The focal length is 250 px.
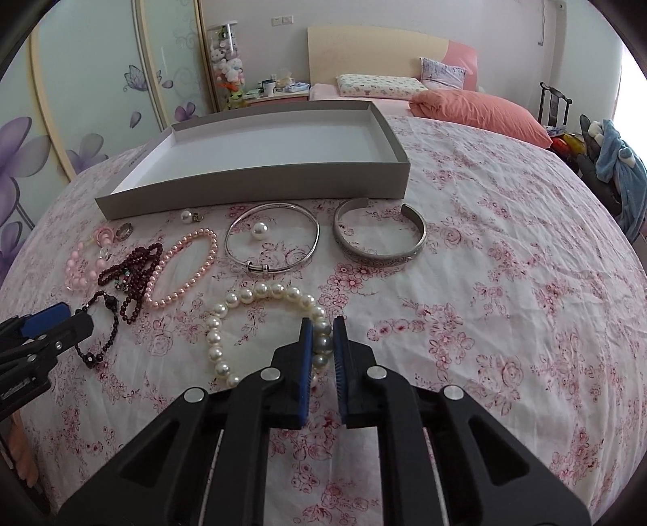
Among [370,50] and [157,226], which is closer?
[157,226]

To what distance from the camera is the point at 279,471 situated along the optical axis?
3.29 inches

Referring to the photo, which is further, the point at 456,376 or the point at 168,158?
the point at 168,158

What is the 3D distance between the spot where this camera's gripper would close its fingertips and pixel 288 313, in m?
0.024

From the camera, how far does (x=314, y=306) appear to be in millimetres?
137

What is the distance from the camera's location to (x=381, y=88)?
1.384m

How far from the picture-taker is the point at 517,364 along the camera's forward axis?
0.344 ft

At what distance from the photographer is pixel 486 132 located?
341 millimetres

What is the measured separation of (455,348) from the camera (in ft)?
0.388

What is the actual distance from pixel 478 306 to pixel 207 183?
0.725ft

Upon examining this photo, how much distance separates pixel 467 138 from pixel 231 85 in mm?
2034

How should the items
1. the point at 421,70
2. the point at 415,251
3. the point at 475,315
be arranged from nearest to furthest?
the point at 475,315
the point at 415,251
the point at 421,70

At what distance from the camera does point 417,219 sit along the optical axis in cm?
17.7

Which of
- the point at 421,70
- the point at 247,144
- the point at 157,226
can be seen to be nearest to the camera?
the point at 157,226

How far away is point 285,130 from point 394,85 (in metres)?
1.635

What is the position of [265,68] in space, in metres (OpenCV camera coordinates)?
(-0.497, -1.661, 1.623)

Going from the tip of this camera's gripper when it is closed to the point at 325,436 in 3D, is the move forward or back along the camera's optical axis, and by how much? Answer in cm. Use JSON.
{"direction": "back", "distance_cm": 3.4}

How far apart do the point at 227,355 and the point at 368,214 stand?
141 mm

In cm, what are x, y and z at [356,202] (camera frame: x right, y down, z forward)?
(2.7, -4.7, 19.2)

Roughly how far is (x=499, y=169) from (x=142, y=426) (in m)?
0.422

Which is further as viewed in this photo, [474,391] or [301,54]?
[301,54]

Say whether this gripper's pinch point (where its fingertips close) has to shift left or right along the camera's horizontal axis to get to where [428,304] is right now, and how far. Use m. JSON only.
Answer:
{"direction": "right", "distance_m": 0.061}

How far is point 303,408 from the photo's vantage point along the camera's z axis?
0.203 ft

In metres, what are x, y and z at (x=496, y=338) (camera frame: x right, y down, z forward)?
(0.104, 0.045, 0.118)

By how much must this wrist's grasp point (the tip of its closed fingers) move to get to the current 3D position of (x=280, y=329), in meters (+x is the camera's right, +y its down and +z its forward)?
(-0.024, 0.000, 0.003)

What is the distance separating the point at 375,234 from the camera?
0.575ft
